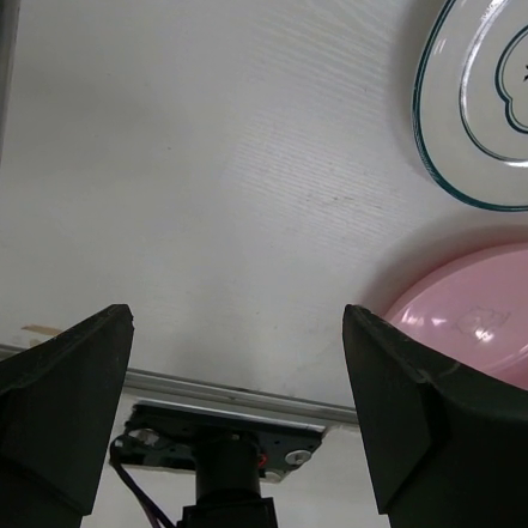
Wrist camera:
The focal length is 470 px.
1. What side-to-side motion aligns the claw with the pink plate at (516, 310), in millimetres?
right: 231 millimetres
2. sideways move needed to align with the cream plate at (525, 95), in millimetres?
right: 162 millimetres
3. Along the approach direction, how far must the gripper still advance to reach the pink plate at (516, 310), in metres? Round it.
0.13 metres
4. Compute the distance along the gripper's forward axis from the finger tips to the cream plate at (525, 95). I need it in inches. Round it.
6 inches
